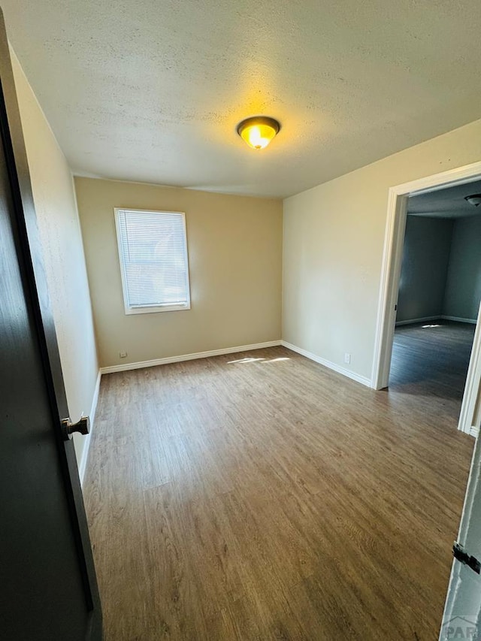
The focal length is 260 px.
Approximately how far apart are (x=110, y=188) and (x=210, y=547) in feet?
12.4

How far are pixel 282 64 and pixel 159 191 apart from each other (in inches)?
100

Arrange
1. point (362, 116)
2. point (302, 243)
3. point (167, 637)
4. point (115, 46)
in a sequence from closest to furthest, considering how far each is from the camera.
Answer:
point (167, 637) < point (115, 46) < point (362, 116) < point (302, 243)

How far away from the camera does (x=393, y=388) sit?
3049 millimetres

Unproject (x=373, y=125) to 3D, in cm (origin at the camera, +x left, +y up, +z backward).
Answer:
(-105, 153, -204)

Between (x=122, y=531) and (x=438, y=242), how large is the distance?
8079mm

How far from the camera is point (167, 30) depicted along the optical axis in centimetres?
121

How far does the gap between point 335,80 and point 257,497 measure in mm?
2617

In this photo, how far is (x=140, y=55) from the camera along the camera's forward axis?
1344 mm

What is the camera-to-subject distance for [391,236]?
8.81ft

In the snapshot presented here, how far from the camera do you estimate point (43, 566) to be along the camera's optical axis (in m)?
0.58

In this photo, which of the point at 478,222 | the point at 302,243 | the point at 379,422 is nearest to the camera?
the point at 379,422

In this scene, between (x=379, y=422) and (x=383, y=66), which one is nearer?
(x=383, y=66)

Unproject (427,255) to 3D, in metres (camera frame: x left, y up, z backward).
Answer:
(-4.57, 1.58, -6.35)

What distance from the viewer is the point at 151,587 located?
1218mm

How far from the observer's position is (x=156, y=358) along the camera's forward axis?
12.9 ft

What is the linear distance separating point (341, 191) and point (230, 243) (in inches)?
66.8

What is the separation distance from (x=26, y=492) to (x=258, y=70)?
6.77ft

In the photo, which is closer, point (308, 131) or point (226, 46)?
point (226, 46)

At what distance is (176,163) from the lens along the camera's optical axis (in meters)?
2.76

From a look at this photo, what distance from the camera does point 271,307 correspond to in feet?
15.2

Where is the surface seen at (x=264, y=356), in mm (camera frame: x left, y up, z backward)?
(-388, -592, -4254)

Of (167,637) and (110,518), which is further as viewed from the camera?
(110,518)
